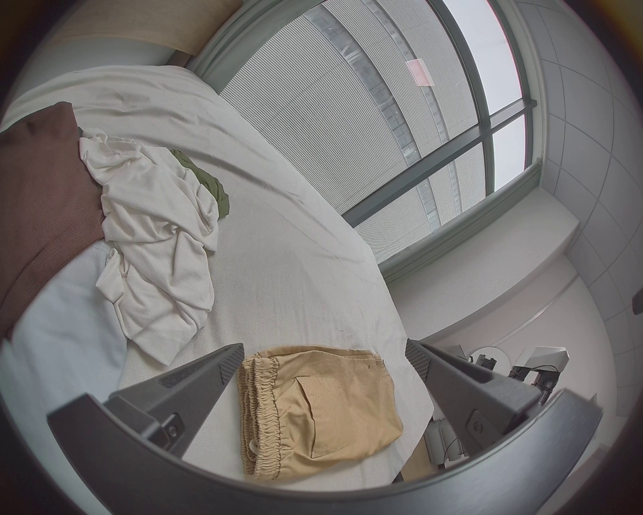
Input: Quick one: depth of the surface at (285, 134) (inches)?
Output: About 37.7 inches
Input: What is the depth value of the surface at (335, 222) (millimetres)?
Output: About 1026 millimetres
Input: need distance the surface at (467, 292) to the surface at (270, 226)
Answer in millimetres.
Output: About 2059 millimetres
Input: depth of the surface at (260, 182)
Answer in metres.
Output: About 0.491 metres
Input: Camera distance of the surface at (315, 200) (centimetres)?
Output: About 95.5 centimetres
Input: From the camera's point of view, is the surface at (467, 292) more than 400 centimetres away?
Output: No
